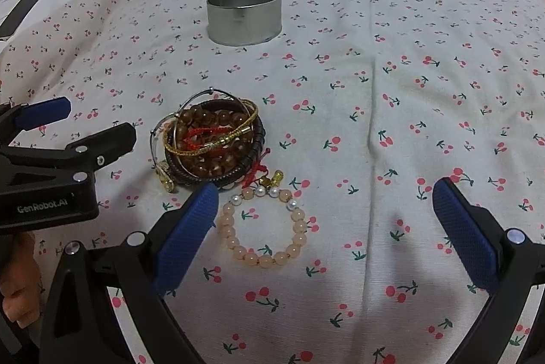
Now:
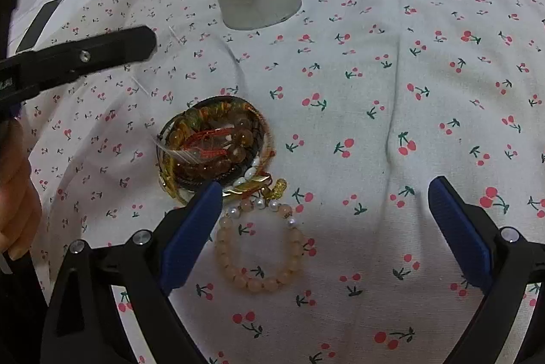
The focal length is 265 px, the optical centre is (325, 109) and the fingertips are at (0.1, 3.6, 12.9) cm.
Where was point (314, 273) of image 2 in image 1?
[320, 245]
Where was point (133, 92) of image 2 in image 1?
[116, 94]
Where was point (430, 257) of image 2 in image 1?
[418, 222]
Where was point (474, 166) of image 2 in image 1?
[441, 155]
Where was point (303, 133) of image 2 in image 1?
[295, 133]
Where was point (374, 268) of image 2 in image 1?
[374, 233]
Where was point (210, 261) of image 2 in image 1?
[215, 245]
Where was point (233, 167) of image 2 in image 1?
[233, 161]
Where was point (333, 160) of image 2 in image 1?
[323, 154]
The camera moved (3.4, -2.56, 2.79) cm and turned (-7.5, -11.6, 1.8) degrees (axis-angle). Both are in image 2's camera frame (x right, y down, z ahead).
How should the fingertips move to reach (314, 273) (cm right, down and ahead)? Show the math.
Same point in image 1: (320, 245)
Lens distortion: too large to triangulate
Depth by eye ≈ 11.9 cm
Right of the camera ≈ -0.6 cm
Down from the camera ≈ 8.6 cm
Offset = (right, down, depth) - fingertips = (-0.6, 8.6, 11.9) - (0.1, 3.6, 12.9) = (-0.7, 5.0, -1.0) cm
If I closed now, would that point be between the fingertips? no
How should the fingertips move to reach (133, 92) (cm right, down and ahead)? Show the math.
Same point in image 1: (116, 94)
Lens distortion: too large to triangulate
Depth by eye ≈ 25.2 cm
Right of the camera ≈ -22.8 cm
Down from the camera ≈ -2.0 cm
Offset = (right, down, depth) - fingertips = (-22.8, -2.0, 25.2) - (0.1, 3.6, 12.9) = (-22.9, -5.6, 12.3) cm
If I closed now, would that point be between the fingertips? no
